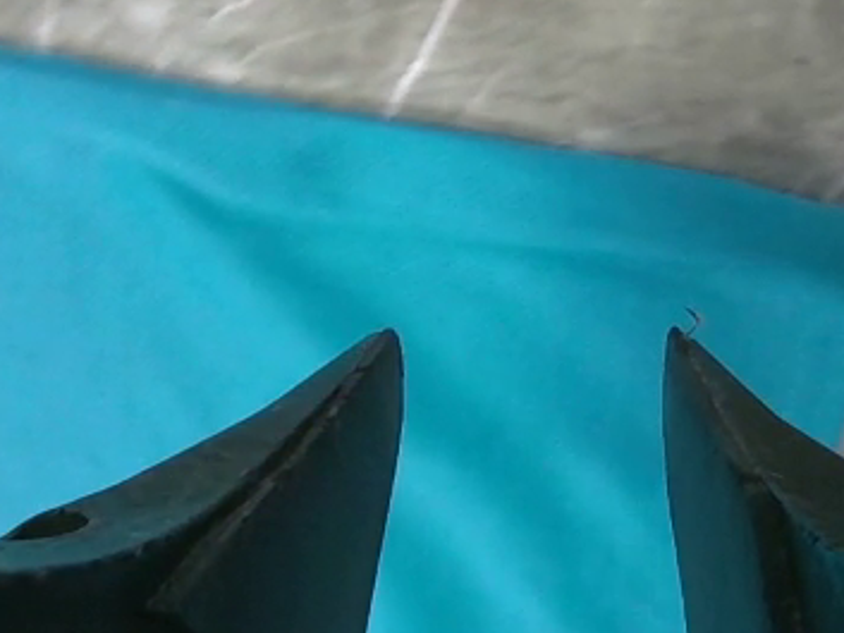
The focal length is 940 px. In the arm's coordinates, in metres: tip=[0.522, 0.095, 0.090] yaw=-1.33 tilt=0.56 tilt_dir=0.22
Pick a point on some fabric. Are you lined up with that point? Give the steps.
Fabric: at (56, 268)
Going straight down, the gripper lands at: (536, 224)
Offset right in the image ≈ -0.113 m
Offset up in the image ≈ -0.010 m
Image right, in the arm's axes = (cos(yaw), sin(yaw)) = (cos(-1.33), sin(-1.33)) = (0.238, -0.971)
Image up, in the arm's axes = (-sin(yaw), cos(yaw)) = (0.971, 0.238)
Move = offset right · image right + offset up · image up = -0.113 · (0.238, -0.971) + (-0.010) · (0.971, 0.238) = (-0.037, 0.107) m
Goal = tip + move = (0.522, 0.095) + (-0.037, 0.107) = (0.485, 0.202) m
Length of the move = √((-0.037)² + 0.107²) = 0.113 m
Lined up (within 0.02 m)? 0.113 ≥ 0.02, so no
